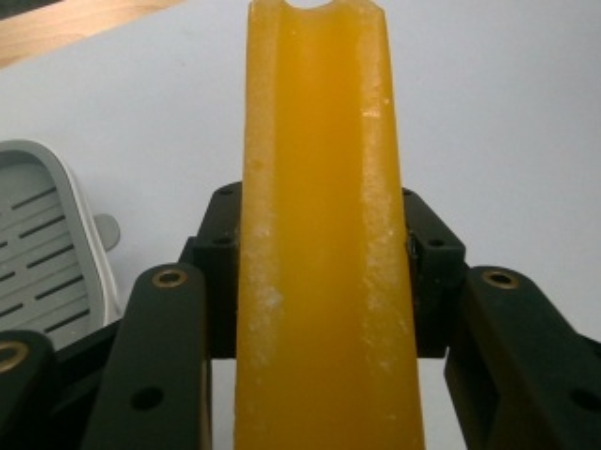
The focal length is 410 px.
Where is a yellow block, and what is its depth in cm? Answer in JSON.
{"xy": [327, 374], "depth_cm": 7.0}
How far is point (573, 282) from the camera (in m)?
0.275
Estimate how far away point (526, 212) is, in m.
0.290
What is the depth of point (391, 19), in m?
0.345
